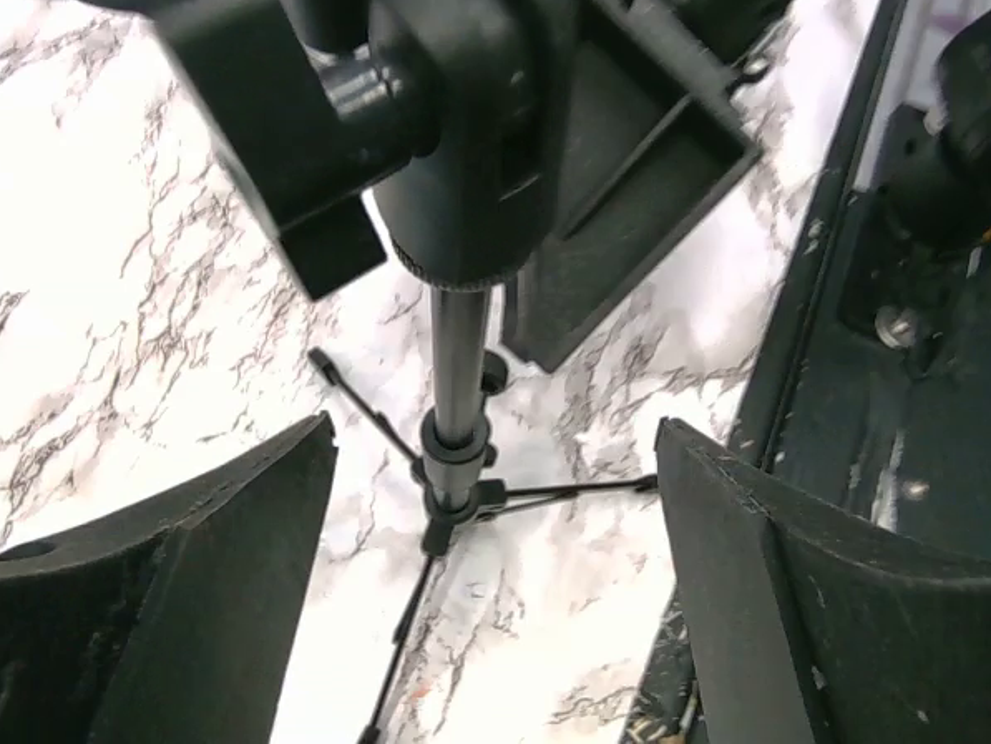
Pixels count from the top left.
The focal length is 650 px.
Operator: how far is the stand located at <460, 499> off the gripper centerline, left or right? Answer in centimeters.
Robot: 1.7 cm to the left.
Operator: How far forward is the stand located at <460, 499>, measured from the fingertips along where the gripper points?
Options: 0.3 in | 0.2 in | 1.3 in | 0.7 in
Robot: 1.3 in
